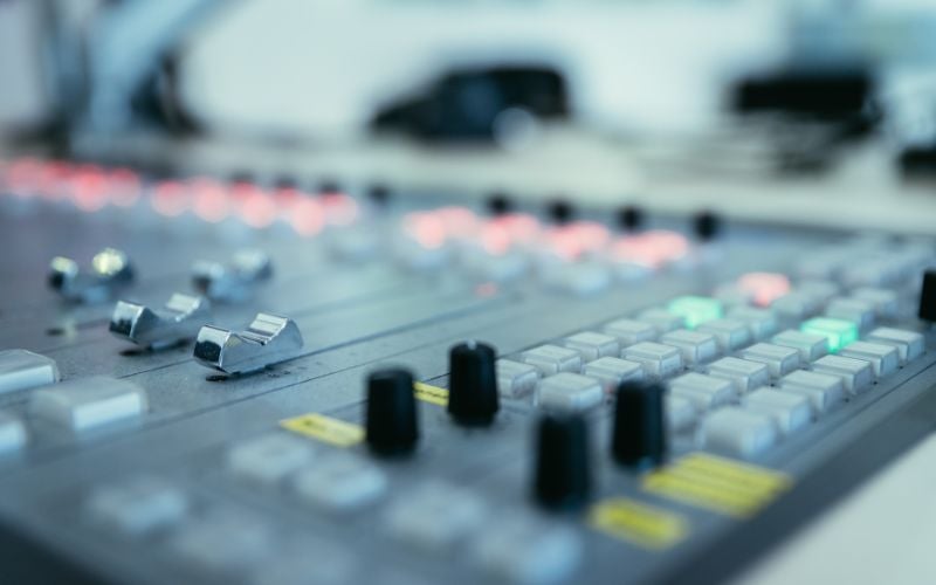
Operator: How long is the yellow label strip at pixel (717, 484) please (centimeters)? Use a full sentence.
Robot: Based on the photo, the length of the yellow label strip at pixel (717, 484) is estimated at 2.2cm.
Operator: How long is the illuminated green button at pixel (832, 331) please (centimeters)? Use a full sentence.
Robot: Based on the photo, the length of the illuminated green button at pixel (832, 331) is estimated at 1.2cm.
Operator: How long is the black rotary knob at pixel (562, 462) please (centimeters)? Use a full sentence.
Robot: Based on the photo, the length of the black rotary knob at pixel (562, 462) is estimated at 1.4cm.
